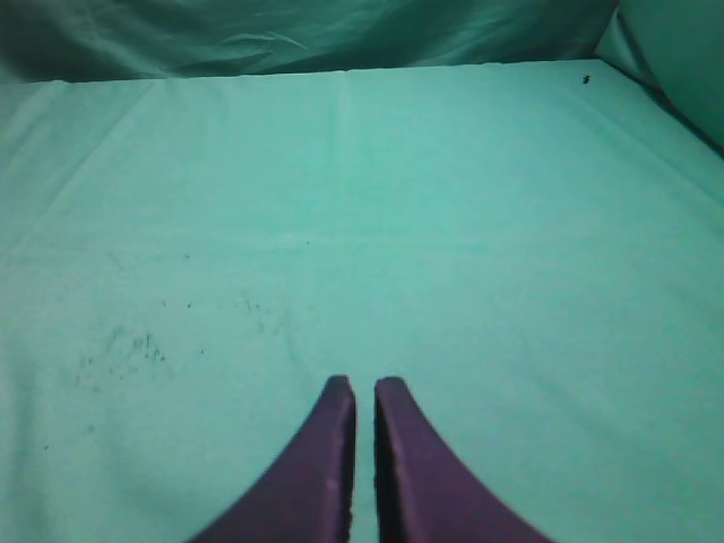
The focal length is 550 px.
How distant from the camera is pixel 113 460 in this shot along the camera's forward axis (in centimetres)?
26.3

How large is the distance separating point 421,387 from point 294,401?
0.065 meters

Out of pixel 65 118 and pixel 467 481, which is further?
pixel 65 118

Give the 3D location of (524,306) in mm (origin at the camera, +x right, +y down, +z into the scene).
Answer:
(95, 32, 331)

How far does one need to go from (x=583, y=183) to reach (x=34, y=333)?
0.395 metres

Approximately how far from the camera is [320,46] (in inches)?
26.85

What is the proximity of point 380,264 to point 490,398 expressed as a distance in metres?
0.122

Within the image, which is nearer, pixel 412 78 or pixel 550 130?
pixel 550 130

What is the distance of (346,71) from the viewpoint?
65.7 centimetres

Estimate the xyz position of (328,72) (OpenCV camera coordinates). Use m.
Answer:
(-0.042, -0.211, 0.658)

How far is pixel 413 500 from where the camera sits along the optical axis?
0.072 metres

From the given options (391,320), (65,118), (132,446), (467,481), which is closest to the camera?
(467,481)

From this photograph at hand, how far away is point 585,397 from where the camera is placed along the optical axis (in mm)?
278

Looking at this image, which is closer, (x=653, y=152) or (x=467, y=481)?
(x=467, y=481)

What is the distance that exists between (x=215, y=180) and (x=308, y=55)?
0.289m

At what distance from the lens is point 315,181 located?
46.0 centimetres

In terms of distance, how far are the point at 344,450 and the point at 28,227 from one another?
42.8 cm

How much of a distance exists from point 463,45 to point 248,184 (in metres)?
0.360

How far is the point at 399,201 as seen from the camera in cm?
42.8

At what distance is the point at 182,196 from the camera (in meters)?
0.453

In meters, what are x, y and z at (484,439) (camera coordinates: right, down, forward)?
(0.056, 0.088, 0.262)

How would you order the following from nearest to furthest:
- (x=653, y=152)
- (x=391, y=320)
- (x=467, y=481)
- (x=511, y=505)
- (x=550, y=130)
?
(x=467, y=481)
(x=511, y=505)
(x=391, y=320)
(x=653, y=152)
(x=550, y=130)

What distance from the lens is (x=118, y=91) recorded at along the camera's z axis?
2.136ft
